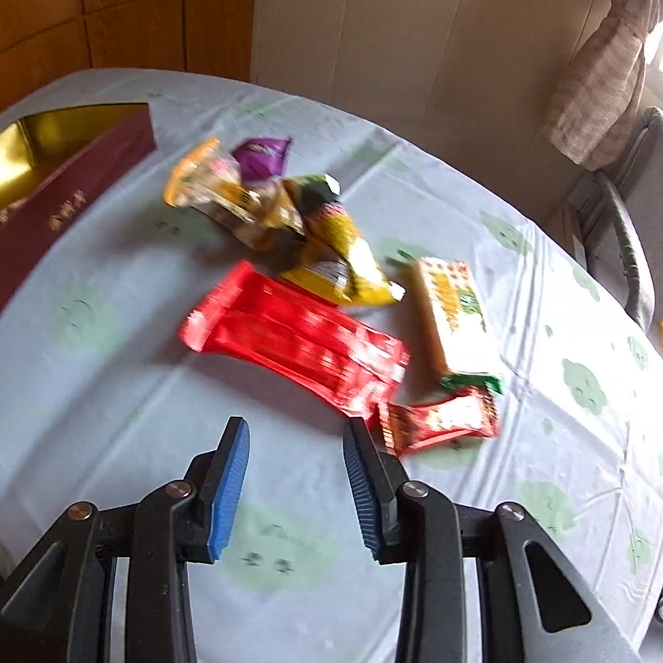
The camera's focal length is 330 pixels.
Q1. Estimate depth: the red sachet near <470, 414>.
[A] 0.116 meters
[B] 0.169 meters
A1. B

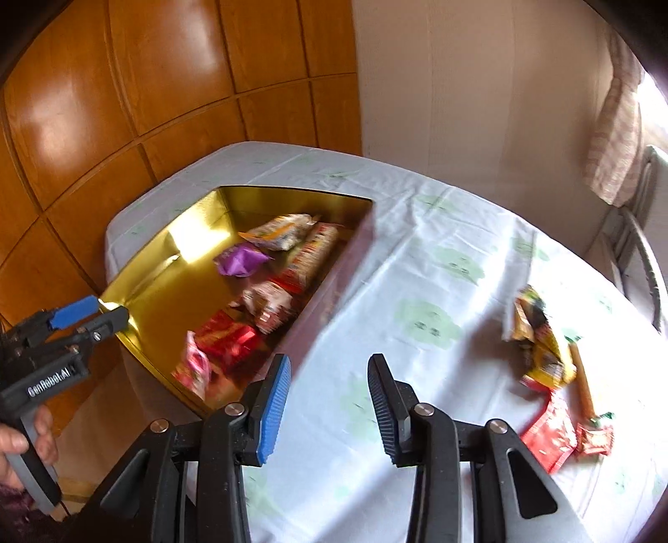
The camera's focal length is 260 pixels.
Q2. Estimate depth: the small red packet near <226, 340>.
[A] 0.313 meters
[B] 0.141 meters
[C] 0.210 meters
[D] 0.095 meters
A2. C

